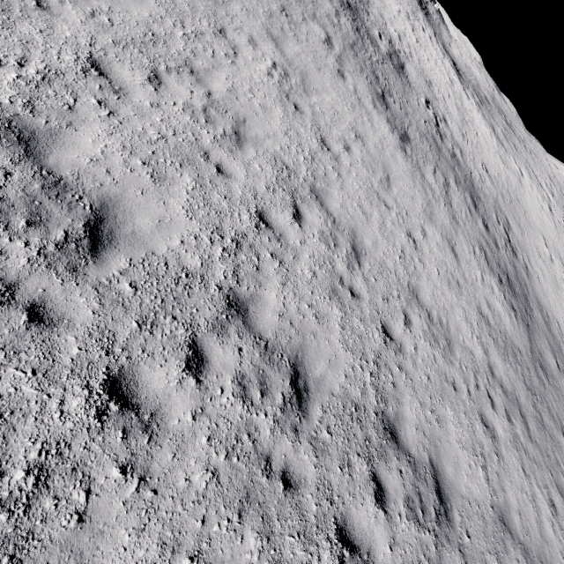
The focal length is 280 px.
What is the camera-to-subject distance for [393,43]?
16.5 m

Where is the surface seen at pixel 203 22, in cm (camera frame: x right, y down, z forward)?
(-209, -687, 746)

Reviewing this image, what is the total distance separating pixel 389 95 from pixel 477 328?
35.7 ft

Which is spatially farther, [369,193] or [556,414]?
[556,414]

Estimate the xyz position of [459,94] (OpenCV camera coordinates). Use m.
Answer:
(13.93, -14.69, 22.12)

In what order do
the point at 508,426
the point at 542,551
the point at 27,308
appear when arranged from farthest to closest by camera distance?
the point at 508,426
the point at 542,551
the point at 27,308

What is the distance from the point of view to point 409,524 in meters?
5.18

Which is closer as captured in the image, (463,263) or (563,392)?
(463,263)

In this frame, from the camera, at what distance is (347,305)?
662 cm

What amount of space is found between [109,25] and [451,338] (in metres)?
11.6

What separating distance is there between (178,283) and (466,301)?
1003 cm

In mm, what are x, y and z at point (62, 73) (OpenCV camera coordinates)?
(-3786, -3588, 4855)

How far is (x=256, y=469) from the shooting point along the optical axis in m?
4.11

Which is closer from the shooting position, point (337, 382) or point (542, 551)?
point (337, 382)

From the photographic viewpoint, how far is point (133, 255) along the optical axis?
438cm

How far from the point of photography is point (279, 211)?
21.4 ft

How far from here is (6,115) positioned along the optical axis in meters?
4.16

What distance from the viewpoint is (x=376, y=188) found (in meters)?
9.44

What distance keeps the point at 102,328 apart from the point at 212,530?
2.93 m

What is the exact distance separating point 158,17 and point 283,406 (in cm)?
905

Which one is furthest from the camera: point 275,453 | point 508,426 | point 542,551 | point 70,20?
point 508,426

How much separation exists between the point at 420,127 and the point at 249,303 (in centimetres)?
1407

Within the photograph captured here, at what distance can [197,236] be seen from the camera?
16.8ft
